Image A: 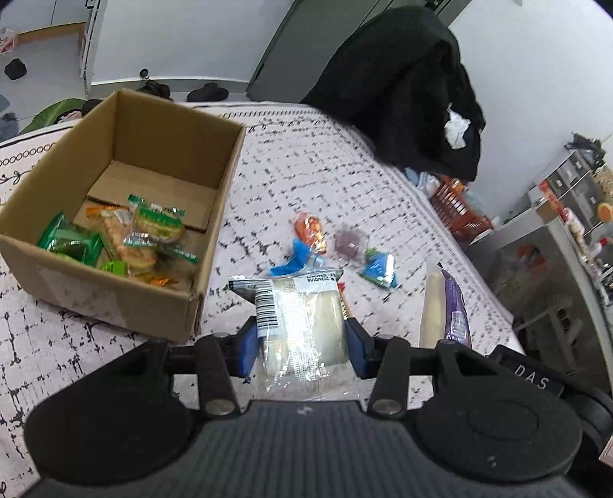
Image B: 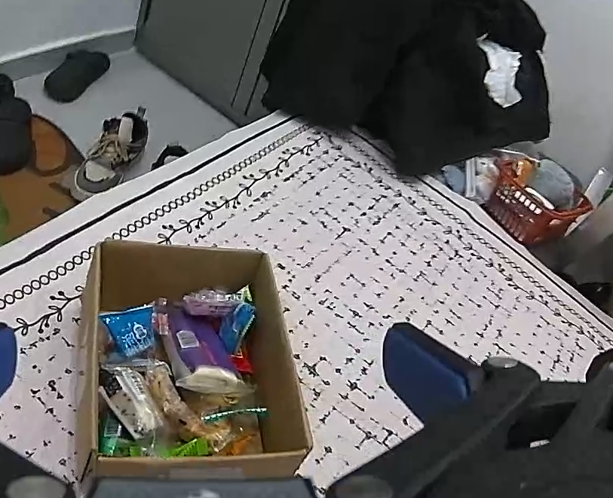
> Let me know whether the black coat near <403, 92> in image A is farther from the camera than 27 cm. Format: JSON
{"value": true}
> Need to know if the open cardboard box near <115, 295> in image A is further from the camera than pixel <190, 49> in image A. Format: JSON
{"value": false}
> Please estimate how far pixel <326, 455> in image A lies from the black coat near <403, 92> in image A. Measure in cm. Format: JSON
{"value_cm": 58.4}
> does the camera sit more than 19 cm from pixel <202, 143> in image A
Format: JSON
{"value": true}
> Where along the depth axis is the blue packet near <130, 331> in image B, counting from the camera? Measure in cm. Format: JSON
{"value_cm": 43.1}
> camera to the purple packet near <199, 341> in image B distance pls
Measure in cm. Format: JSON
{"value_cm": 44.4}
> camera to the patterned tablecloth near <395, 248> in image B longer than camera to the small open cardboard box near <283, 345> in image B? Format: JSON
{"value": true}
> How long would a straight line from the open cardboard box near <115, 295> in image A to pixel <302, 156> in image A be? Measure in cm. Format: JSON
{"value_cm": 36.1}
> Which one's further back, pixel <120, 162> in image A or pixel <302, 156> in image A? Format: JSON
{"value": "pixel <302, 156> in image A"}
